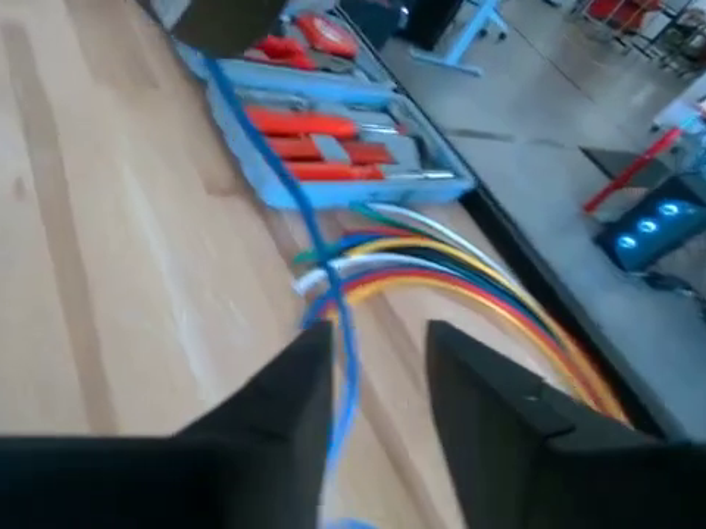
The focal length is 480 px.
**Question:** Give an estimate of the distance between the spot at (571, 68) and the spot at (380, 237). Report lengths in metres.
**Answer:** 4.98 meters.

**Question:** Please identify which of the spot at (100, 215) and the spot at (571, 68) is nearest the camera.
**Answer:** The spot at (100, 215).

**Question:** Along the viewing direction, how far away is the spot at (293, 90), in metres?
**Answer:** 0.36 meters.

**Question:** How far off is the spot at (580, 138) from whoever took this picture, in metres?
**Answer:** 3.41 meters.

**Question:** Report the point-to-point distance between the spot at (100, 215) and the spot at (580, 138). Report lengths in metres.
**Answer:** 3.72 meters.

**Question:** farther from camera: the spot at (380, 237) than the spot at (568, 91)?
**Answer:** No.

